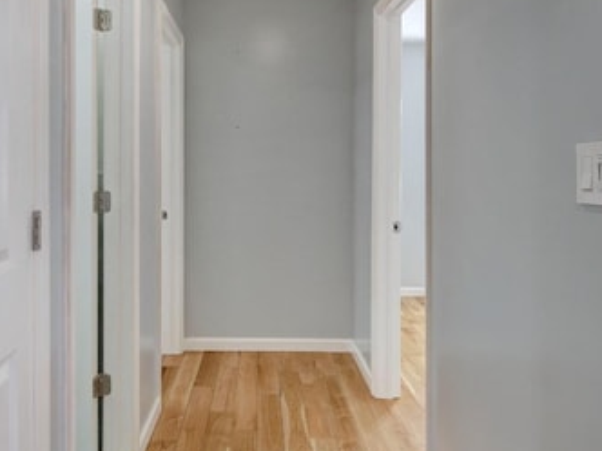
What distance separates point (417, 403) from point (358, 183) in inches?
54.2

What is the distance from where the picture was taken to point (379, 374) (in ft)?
11.1

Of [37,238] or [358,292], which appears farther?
[358,292]

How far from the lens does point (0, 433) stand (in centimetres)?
120

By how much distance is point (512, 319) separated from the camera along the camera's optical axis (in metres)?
1.59

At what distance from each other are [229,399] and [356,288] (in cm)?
121

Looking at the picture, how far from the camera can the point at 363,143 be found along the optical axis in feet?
12.3

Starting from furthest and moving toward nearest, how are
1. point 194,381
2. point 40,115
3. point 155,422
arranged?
point 194,381 > point 155,422 > point 40,115

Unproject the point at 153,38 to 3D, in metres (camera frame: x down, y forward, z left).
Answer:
(-0.91, 2.84, 0.72)

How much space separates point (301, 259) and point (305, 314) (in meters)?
0.38

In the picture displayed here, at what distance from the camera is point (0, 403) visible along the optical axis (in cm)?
120

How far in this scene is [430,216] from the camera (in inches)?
89.8

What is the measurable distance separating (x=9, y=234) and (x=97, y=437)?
1.51m

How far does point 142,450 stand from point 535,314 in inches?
72.1

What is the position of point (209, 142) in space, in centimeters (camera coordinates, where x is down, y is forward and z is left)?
(-57, 406, 63)

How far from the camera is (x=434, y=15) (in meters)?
2.20

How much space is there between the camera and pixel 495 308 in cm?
169

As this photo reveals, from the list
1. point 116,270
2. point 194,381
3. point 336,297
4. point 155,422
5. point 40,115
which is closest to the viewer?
point 40,115

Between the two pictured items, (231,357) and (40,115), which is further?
(231,357)

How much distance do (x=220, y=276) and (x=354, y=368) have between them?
1.07 meters

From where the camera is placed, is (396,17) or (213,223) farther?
(213,223)

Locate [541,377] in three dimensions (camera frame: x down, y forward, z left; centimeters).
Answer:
(34, 144, -53)

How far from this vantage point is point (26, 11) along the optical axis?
1.24 meters
